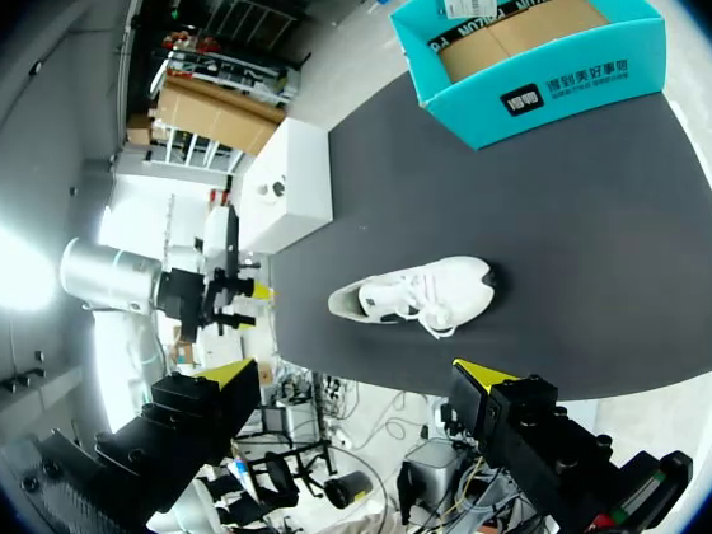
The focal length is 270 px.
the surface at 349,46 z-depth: 2.177 m
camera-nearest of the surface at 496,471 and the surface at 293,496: The surface at 496,471
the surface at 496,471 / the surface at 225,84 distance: 4.285 m
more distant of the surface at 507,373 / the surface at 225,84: The surface at 225,84
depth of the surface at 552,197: 0.301 m
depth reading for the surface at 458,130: 0.346 m
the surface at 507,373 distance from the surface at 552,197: 0.267 m
